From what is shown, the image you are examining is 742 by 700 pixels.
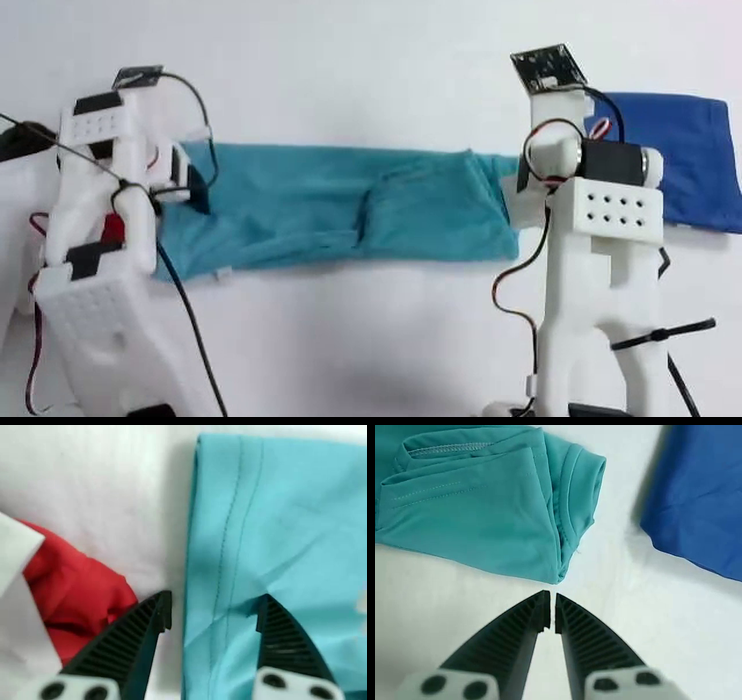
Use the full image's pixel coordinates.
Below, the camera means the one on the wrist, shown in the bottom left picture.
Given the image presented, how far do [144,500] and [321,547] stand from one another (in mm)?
80

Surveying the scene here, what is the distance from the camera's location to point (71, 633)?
0.367 ft

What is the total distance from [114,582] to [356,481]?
0.352 feet

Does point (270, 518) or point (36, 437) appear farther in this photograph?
point (270, 518)

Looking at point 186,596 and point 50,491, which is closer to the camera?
point 50,491

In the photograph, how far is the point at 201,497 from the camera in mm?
102

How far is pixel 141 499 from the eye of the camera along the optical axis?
0.101 metres

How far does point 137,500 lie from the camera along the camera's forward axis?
0.101 metres

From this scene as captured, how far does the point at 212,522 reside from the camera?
0.347ft

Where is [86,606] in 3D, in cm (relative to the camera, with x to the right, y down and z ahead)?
(-4.0, 1.8, 10.9)

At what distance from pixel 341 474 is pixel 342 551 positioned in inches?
1.34

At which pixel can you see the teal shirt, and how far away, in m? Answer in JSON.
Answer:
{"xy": [286, 511], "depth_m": 0.110}

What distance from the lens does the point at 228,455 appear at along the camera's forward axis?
98mm

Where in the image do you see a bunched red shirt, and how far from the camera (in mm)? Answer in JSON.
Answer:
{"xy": [74, 591], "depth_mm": 106}

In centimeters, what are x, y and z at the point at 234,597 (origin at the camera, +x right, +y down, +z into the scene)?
(2.4, 1.6, 12.0)

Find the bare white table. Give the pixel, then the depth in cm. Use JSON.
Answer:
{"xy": [86, 482], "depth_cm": 9.7}

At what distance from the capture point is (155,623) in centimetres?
11.0

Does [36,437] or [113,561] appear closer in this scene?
[36,437]

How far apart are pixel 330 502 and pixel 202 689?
110 mm

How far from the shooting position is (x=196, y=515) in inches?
4.07
